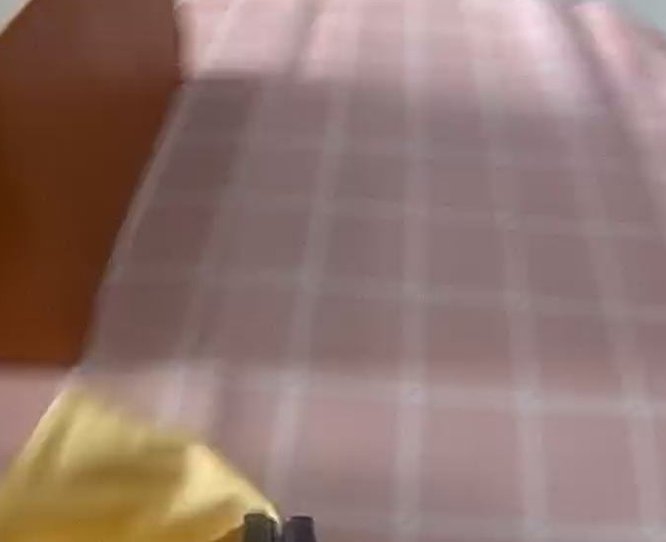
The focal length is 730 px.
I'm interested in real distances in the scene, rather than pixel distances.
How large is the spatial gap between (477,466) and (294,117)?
0.664ft

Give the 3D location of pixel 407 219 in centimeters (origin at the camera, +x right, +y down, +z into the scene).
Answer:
(3.0, -2.1, 29.5)

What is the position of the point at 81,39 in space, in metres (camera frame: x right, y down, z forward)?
(-0.081, -0.077, 0.223)

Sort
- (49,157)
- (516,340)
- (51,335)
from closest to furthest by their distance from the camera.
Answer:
(49,157)
(51,335)
(516,340)

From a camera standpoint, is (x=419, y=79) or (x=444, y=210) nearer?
(x=444, y=210)

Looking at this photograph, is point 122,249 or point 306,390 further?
point 122,249

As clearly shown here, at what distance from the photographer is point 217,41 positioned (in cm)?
41.5

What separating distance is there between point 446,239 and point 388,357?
0.216 feet

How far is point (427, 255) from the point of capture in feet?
0.92

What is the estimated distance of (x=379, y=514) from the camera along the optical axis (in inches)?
7.87

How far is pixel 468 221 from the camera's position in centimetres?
29.5

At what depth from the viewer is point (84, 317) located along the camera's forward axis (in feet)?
0.79

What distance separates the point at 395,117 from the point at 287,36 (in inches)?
4.28

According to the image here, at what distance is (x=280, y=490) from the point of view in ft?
0.68

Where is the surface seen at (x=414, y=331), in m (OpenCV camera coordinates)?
(0.028, 0.020, 0.252)

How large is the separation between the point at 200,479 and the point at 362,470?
86 mm

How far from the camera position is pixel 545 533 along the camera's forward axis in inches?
7.70

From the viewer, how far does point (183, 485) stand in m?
0.14

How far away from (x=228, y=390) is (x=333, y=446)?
0.130ft

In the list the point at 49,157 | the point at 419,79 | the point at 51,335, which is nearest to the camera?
the point at 49,157

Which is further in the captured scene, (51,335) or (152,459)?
(51,335)

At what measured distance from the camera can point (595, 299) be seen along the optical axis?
0.867ft

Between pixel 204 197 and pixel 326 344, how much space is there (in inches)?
3.78
